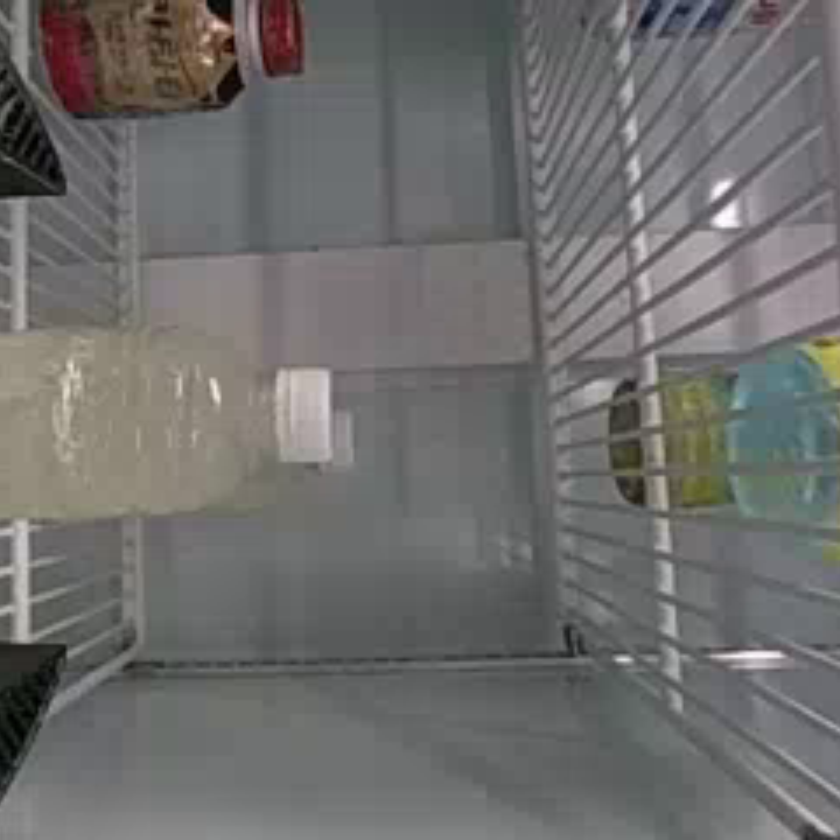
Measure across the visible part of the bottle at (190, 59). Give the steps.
Real size ≈ 12.7 cm
Edge pixels: (47, 59), (302, 59)
Apparent size = 302 − 47 = 255 px
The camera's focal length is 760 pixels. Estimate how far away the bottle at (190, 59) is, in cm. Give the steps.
Depth = focal length × real size / apparent size = 760 × 12.7 / 255 = 37.9 cm
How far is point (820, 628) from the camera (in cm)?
49.0
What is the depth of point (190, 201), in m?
0.54
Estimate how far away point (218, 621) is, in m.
0.51
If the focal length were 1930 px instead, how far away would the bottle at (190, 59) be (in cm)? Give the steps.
Depth = focal length × real size / apparent size = 1930 × 12.7 / 255 = 96.1 cm
